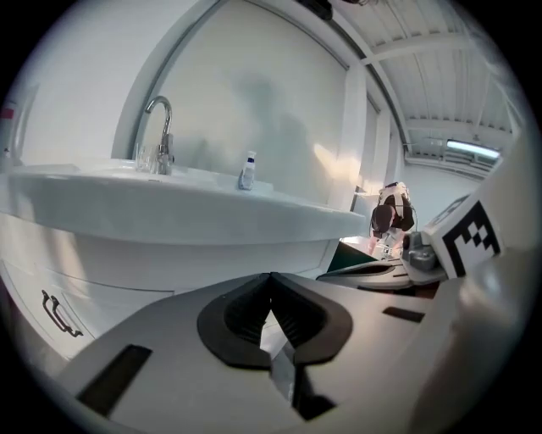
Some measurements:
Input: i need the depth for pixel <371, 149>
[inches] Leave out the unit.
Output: 57.8
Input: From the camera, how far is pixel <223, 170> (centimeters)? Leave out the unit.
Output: 68.4
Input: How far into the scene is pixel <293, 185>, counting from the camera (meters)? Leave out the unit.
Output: 0.956
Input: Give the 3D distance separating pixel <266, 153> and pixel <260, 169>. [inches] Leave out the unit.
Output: 4.3
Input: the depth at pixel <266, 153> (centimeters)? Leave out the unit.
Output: 77.9
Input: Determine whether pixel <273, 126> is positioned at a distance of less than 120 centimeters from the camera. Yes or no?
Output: yes
